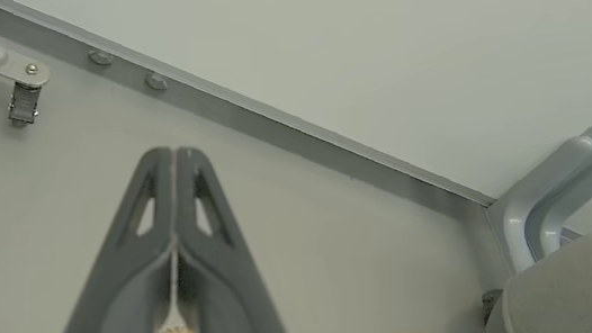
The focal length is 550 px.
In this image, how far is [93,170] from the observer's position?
2.188 ft

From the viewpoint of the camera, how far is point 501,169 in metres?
0.924

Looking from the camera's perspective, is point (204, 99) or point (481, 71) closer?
point (481, 71)

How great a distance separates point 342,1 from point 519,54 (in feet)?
0.797

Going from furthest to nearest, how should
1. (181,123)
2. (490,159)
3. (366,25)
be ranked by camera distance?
1. (490,159)
2. (181,123)
3. (366,25)

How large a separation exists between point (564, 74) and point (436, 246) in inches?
11.99

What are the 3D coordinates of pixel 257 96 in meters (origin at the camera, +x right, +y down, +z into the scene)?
(-0.055, -0.103, 0.804)

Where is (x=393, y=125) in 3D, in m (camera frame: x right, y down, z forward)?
(0.137, -0.061, 0.853)

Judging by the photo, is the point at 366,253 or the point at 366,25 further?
the point at 366,253

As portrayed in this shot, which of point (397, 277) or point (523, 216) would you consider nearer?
point (397, 277)

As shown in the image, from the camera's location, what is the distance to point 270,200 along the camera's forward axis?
0.804m

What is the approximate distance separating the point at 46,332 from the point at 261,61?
1.463 ft

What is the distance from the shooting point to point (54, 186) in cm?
61.9

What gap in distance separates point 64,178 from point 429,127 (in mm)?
522

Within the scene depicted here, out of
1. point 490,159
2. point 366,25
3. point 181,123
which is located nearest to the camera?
point 366,25

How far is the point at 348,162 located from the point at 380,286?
23.2 centimetres

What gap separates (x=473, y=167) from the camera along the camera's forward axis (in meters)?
0.918

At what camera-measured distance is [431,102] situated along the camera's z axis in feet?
2.722

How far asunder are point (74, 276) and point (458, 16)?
0.557m

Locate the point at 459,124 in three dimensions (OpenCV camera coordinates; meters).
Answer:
(0.228, -0.062, 0.859)

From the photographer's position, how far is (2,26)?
2.406ft

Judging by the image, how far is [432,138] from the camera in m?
0.875

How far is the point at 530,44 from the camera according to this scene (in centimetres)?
77.2
